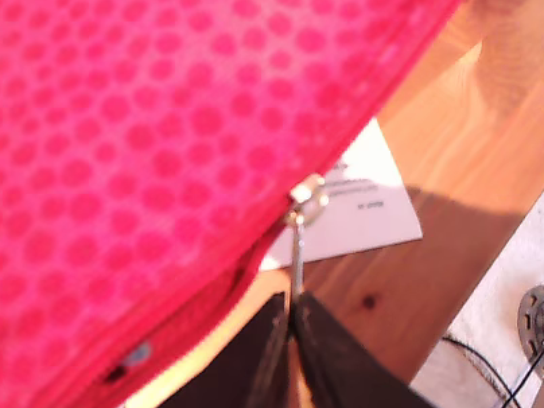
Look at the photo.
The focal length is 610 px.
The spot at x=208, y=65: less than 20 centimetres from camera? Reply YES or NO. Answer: YES
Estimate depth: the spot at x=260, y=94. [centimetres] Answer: About 13 centimetres
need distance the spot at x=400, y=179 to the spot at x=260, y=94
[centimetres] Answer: About 19 centimetres
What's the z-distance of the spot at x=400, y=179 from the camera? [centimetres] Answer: About 31 centimetres
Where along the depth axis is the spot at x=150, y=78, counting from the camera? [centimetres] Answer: About 13 centimetres
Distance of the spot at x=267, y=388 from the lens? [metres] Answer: About 0.10 metres
